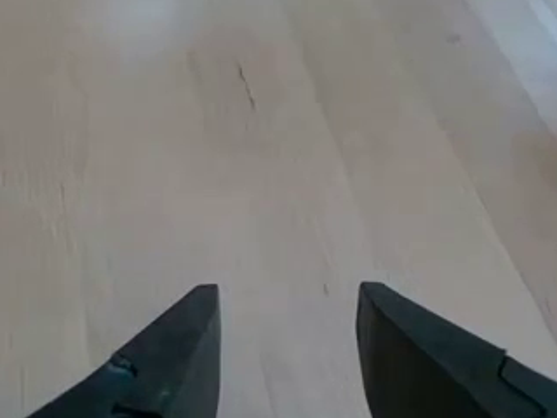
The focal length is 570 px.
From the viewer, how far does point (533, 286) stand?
0.202 m

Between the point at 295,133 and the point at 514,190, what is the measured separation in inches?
3.47

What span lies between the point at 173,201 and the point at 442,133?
0.117 metres

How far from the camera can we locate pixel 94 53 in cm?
22.6

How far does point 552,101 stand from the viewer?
0.266 m

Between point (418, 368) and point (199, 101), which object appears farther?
point (199, 101)

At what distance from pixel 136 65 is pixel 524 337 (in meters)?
0.173

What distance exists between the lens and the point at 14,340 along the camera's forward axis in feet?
0.501

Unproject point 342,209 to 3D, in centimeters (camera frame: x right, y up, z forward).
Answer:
(2.2, 0.0, 20.5)

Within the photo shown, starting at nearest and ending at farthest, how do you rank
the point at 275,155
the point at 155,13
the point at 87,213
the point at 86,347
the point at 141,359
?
the point at 141,359 → the point at 86,347 → the point at 87,213 → the point at 275,155 → the point at 155,13

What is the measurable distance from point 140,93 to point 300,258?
9.2cm

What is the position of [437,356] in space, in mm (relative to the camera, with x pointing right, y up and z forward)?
(21, -19, 76)

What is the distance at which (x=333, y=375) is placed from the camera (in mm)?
167

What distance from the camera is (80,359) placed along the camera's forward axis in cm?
15.4

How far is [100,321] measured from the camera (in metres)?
0.161

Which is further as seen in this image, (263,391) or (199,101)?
(199,101)

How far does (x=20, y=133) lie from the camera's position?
19.5cm

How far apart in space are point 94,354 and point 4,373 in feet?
0.079

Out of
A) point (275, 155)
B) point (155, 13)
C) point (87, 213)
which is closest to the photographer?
point (87, 213)

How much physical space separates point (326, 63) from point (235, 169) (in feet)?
0.246

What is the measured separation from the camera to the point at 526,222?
0.220m

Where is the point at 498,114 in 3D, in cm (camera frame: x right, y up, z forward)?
(9.4, 4.1, 25.5)

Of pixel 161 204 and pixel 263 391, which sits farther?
pixel 161 204
